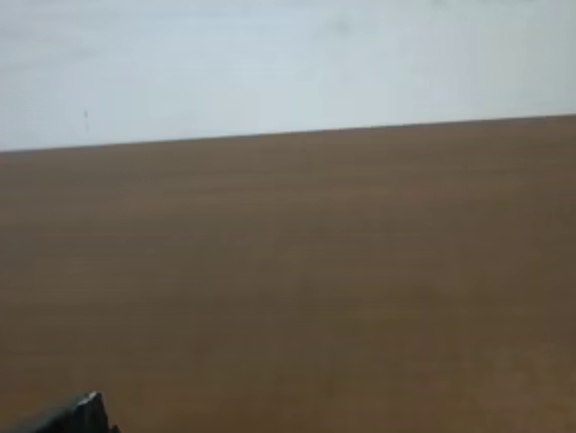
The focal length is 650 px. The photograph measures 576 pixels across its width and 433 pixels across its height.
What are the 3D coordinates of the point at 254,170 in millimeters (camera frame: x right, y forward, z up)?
(-27, 588, 41)

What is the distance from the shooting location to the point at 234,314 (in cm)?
41.6

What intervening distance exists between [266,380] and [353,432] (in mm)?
63

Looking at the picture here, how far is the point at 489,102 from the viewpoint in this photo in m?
0.59

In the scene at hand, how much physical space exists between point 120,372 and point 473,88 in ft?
1.27

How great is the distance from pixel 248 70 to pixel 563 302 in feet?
1.24

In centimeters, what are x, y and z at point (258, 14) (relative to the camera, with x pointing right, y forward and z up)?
(-2.5, 59.3, 18.2)

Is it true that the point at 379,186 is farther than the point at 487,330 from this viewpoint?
Yes

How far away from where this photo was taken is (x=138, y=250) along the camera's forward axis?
1.649ft

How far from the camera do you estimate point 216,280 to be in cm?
45.0

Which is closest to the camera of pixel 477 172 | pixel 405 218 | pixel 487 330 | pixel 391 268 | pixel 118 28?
pixel 487 330

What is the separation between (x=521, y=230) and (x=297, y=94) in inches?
10.87

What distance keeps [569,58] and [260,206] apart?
30.8 cm

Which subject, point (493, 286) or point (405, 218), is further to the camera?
point (405, 218)

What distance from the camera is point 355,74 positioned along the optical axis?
603 millimetres

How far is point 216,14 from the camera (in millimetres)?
601

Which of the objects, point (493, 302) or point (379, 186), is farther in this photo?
point (379, 186)

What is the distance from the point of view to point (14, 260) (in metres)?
0.52

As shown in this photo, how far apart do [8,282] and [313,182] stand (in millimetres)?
232

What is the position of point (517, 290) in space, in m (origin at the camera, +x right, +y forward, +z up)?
(0.139, 0.379, -0.045)

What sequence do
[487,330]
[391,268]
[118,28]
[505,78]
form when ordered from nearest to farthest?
1. [487,330]
2. [391,268]
3. [505,78]
4. [118,28]

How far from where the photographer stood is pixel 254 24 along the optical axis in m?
0.60

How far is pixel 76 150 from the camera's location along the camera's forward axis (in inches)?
27.23
